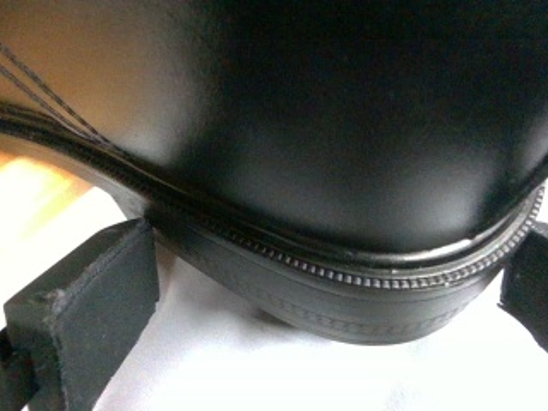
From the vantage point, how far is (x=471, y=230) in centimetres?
6.4

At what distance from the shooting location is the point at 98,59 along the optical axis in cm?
6.7

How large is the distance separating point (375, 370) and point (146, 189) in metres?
0.08

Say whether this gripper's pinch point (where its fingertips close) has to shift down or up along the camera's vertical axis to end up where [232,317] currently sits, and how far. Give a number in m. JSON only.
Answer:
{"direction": "down", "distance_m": 0.026}

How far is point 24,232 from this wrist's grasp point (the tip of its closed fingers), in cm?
9.2

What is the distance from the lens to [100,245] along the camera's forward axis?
74 millimetres

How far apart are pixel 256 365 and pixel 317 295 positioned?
0.05 m

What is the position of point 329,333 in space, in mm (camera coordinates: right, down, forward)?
(12, 27, 76)

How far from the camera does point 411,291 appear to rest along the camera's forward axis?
0.208 feet

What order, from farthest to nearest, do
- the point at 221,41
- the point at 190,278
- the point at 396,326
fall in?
the point at 190,278 > the point at 396,326 > the point at 221,41

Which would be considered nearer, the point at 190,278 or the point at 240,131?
the point at 240,131

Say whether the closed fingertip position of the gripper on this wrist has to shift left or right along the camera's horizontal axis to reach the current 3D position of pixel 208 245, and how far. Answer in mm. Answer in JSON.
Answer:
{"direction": "left", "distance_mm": 30}

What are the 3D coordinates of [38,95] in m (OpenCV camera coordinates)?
(-0.053, -0.025, 0.087)

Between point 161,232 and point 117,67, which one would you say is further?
point 161,232

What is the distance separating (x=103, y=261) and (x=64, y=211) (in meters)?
0.06

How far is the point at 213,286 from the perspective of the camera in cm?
10.2

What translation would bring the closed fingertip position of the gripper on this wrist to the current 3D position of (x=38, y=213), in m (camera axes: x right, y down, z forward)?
(-0.089, -0.004, 0.006)

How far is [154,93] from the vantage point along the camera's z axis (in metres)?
0.07

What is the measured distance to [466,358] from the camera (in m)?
0.10

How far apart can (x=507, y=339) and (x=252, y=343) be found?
0.08 metres

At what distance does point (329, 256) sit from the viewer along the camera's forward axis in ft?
0.22

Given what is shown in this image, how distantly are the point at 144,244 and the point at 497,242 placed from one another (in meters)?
0.07

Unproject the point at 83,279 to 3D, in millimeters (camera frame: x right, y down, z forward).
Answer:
(-32, 13, 65)

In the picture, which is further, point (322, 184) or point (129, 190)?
point (129, 190)

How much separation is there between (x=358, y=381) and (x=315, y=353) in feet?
0.04

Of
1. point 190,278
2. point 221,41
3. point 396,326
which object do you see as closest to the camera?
point 221,41

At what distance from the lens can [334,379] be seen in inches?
4.01
